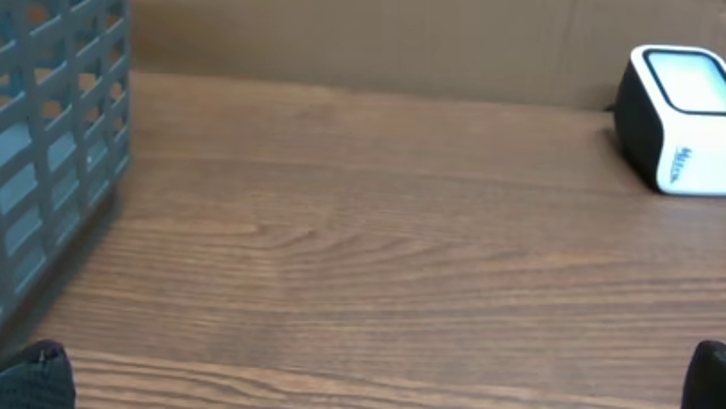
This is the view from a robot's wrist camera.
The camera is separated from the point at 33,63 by 245 millimetres.
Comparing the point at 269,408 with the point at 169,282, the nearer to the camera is the point at 269,408.
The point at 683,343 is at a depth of 339 millimetres.
